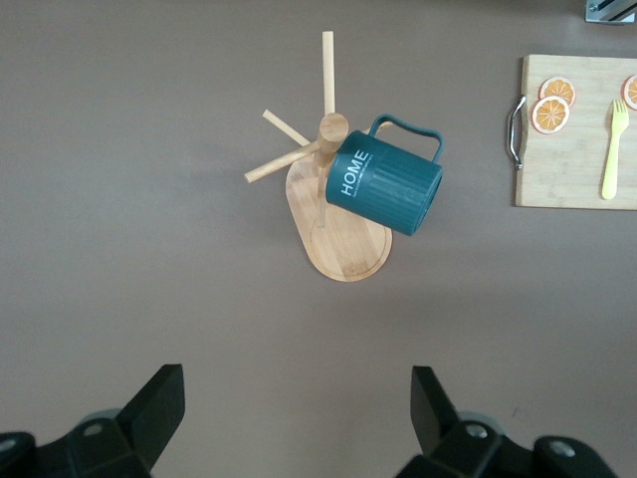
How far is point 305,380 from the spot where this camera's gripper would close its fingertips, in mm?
494

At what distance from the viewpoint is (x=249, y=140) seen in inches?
23.58

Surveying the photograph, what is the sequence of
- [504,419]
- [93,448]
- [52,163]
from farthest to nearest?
[504,419], [52,163], [93,448]

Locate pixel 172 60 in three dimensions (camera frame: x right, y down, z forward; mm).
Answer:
(-227, -278, 584)

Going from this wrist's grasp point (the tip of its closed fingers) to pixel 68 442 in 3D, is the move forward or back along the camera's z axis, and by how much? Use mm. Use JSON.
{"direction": "back", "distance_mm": 61}

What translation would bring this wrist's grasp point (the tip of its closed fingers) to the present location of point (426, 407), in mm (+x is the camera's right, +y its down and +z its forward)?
(45, -8, -38)

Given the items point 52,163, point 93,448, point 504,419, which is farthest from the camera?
point 504,419

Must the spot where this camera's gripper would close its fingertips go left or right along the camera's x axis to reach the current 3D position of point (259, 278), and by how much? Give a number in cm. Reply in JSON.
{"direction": "left", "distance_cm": 8.9}

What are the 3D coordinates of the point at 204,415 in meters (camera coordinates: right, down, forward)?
(-0.191, 0.281, 0.625)

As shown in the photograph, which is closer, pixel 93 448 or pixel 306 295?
pixel 93 448

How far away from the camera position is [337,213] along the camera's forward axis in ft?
1.99

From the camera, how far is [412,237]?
0.62 m

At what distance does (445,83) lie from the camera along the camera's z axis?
61.0 centimetres

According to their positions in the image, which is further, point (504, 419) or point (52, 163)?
point (504, 419)

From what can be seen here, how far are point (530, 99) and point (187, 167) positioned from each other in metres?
0.55

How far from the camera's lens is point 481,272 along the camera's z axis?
2.084 feet

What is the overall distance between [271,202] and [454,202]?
29.5 cm

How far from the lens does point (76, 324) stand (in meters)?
0.60

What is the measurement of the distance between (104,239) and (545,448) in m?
0.64

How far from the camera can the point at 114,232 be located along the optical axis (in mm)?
596

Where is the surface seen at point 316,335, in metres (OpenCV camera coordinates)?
(-0.009, 0.149, 0.626)

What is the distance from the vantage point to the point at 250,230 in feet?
2.00

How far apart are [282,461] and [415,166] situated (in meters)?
0.54

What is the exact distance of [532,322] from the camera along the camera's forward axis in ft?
2.12

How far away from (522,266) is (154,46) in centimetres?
67.9

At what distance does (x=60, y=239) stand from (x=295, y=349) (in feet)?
1.32

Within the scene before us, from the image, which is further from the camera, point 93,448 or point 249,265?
point 249,265
